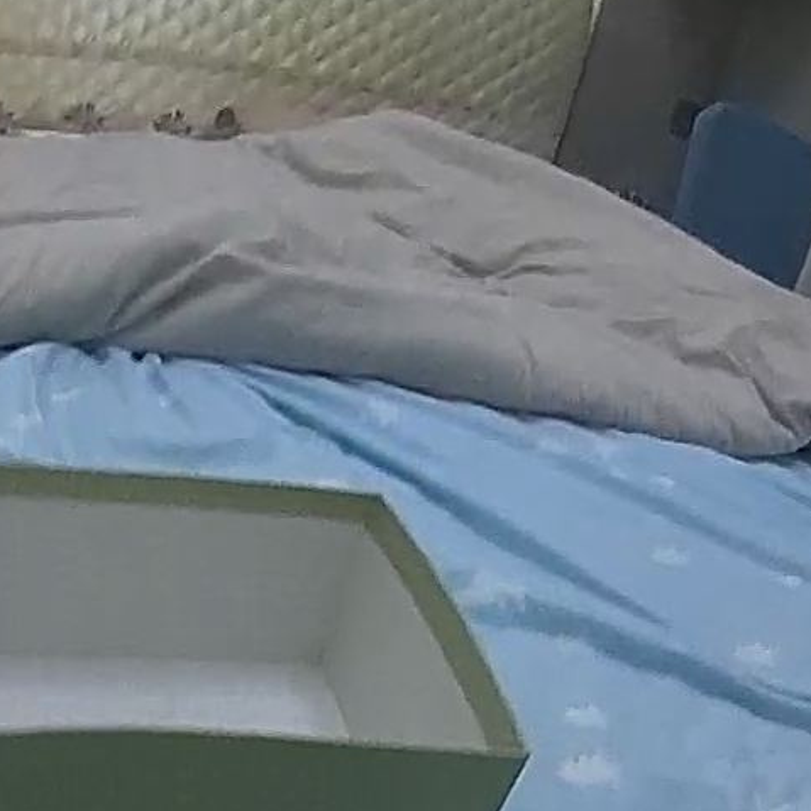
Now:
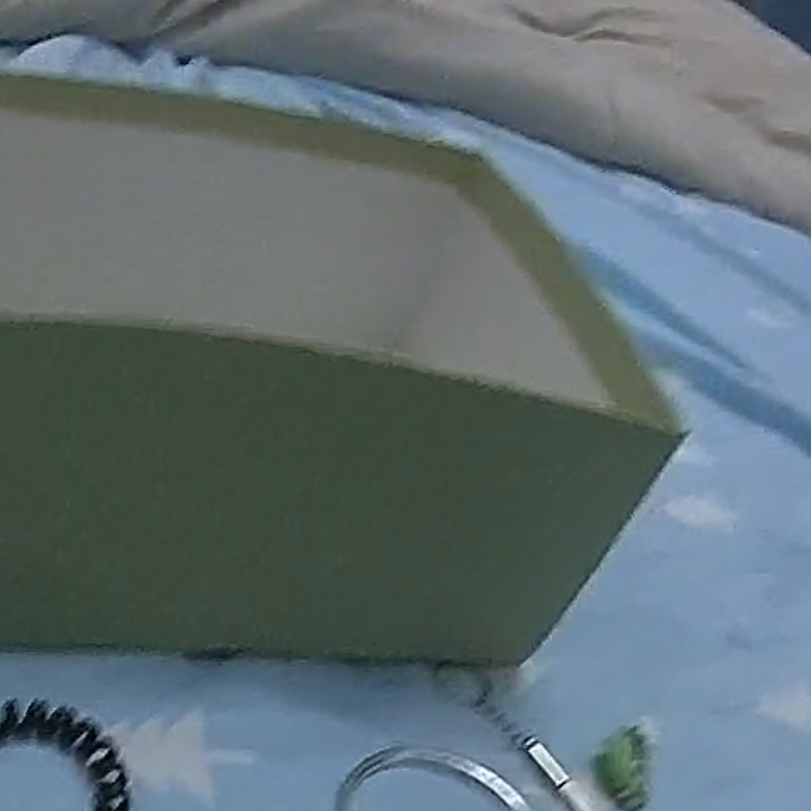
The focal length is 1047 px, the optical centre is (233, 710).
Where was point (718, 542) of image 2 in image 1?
[604, 797]
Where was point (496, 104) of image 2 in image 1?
[420, 372]
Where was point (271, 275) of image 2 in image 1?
[213, 610]
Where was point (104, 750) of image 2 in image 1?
out of view
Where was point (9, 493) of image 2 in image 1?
out of view
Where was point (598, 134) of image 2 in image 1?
[518, 387]
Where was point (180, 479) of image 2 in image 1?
out of view
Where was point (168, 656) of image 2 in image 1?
out of view
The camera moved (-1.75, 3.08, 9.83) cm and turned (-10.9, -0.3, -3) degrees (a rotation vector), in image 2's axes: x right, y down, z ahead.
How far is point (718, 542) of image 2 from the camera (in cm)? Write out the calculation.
Same point in image 1: (604, 797)
Lens distortion: too large to triangulate
Depth by eye ≈ 43.1 cm
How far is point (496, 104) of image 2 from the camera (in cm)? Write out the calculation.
Same point in image 1: (420, 372)
Lens distortion: too large to triangulate
Depth by eye ≈ 71.1 cm
